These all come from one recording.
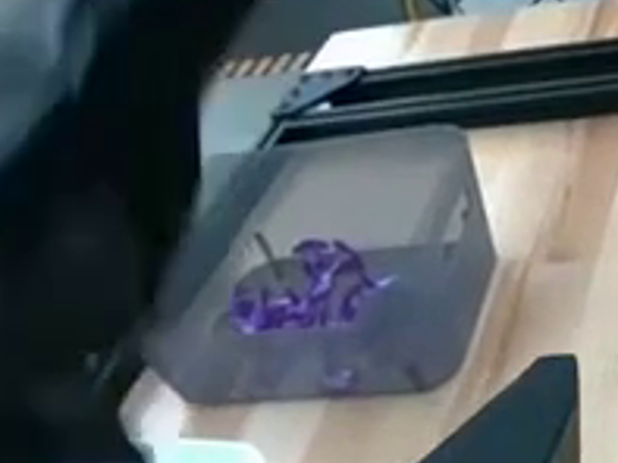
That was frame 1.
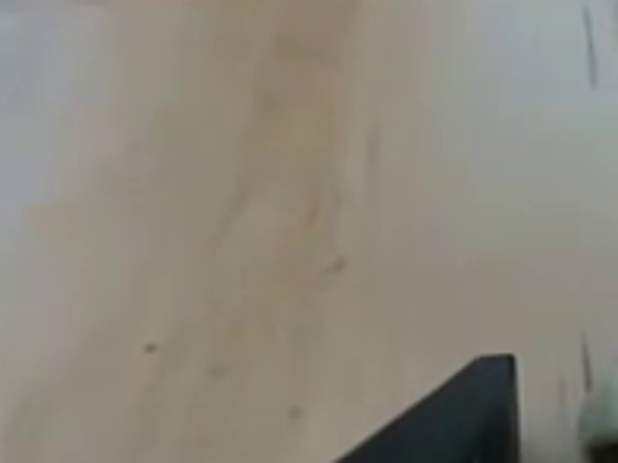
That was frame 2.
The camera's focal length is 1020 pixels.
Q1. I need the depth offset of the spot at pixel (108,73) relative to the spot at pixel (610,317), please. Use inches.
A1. Roughly 2.4 inches

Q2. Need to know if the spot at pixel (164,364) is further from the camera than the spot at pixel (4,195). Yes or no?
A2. No

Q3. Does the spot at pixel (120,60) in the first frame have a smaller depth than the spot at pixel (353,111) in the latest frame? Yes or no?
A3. No

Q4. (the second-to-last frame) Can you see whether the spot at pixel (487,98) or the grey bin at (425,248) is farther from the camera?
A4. The spot at pixel (487,98)

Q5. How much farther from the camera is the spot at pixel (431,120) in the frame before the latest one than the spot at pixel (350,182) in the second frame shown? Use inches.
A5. 23.4 inches

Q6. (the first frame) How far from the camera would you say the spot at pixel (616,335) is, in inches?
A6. Roughly 20.1 inches

